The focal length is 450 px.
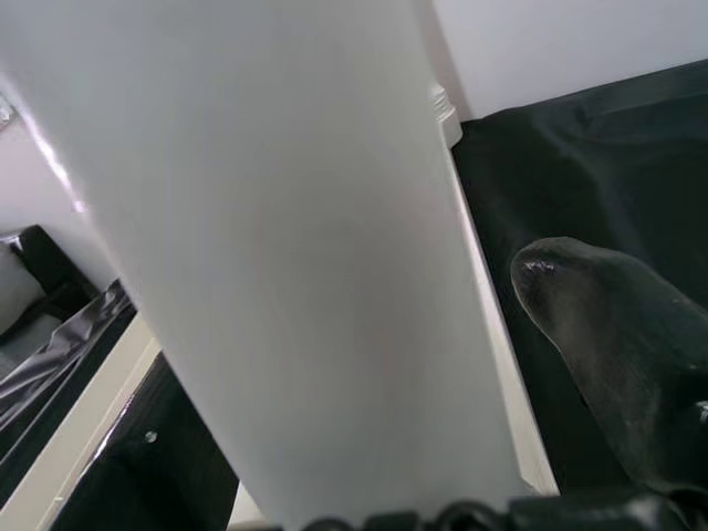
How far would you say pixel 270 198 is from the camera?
0.050 m

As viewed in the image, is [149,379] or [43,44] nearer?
[43,44]

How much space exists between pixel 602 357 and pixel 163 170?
6.9 cm

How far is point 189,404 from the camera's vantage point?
6.6 cm

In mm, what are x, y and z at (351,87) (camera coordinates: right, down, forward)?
(0, -20, 53)

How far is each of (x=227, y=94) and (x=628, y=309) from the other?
0.203 feet

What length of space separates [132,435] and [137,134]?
4.0 cm

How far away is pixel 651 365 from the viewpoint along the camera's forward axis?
6.0cm

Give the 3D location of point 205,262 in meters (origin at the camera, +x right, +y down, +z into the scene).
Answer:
(-0.018, 0.000, 0.053)

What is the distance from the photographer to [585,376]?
0.250 feet

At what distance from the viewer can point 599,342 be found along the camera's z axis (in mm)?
71

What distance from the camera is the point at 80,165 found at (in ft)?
0.165

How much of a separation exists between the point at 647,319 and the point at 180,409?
0.068 meters

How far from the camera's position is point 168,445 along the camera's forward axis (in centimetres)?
6.3

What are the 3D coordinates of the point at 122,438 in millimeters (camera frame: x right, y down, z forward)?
(-32, 24, 60)

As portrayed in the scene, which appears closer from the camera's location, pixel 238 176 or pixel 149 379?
pixel 238 176

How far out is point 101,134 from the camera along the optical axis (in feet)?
0.157

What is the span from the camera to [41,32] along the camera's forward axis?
0.144 feet

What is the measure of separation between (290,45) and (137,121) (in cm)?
1.8

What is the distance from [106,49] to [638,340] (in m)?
0.074
